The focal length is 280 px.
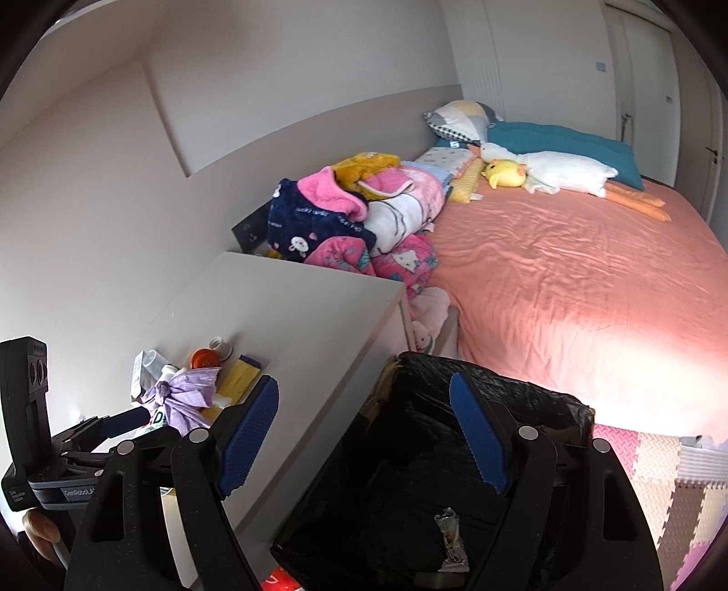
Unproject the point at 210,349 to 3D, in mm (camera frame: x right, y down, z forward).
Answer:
(-221, 62, 355)

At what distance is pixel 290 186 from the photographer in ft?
2.025

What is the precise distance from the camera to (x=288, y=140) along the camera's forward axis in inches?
27.68

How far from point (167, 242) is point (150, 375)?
0.308 m

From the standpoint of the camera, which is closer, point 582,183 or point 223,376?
point 223,376

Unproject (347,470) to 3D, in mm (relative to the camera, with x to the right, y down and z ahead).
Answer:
(-25, 238, 354)

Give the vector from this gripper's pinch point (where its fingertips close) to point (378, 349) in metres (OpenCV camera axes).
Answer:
(0.017, 0.021, 0.238)

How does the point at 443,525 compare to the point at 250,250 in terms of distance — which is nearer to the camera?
the point at 443,525

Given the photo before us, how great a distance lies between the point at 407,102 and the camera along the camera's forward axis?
1.199 metres

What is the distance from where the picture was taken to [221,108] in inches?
19.53

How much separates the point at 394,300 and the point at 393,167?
0.656m

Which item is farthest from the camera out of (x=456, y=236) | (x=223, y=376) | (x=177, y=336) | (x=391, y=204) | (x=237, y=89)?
(x=456, y=236)

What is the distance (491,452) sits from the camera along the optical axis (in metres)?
0.071

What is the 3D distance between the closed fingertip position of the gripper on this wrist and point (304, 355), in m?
0.227

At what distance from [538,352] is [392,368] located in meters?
0.520

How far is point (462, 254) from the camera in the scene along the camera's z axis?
0.833 meters

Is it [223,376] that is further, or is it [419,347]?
[419,347]

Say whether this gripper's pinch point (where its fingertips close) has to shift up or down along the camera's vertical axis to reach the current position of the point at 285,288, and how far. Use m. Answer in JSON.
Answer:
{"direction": "up", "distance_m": 0.066}

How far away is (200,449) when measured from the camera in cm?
6.5

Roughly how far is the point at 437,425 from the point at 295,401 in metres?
0.300

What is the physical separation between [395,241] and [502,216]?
52.2cm

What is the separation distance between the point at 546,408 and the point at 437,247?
2.137 ft

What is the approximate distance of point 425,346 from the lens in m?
0.571

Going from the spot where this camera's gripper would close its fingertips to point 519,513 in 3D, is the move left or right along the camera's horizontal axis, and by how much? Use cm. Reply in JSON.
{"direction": "right", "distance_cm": 3.5}

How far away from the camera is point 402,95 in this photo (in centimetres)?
114.0

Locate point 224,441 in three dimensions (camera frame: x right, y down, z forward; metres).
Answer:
(-0.044, 0.042, 0.071)

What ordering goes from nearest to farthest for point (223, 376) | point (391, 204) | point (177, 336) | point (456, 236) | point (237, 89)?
point (223, 376) < point (177, 336) < point (237, 89) < point (391, 204) < point (456, 236)
